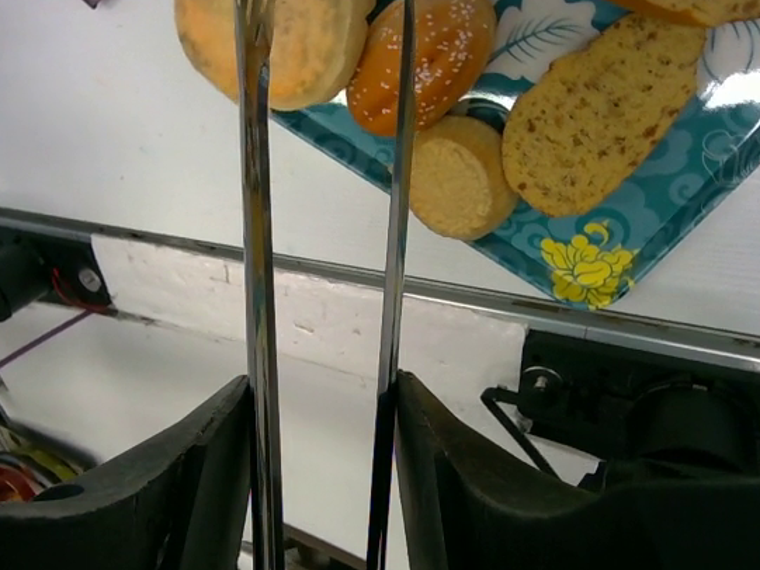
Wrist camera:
The gripper must shift which way to line up with the small round bun at 458,179, left or right?
Right.
What's the sideways correction so the jaws line up with the teal tray at 679,179? In centimetres, please. A rough figure will do. Spell it out.
Right: seventeen centimetres.
Distance from the end of the fingers to the large pale pastry at 316,24, please. In centimetres, please. A rough figure will do. Spell it out.
Eighteen centimetres.
Suppose you drive the end effector forward by 5.9 centimetres. Would you still come up short of the small round bun at 458,179? Answer yes or no.
Yes.
Does the TCP fall short of the teal tray at 679,179 after 8.8 centimetres along its heading? Answer yes or no.
Yes.
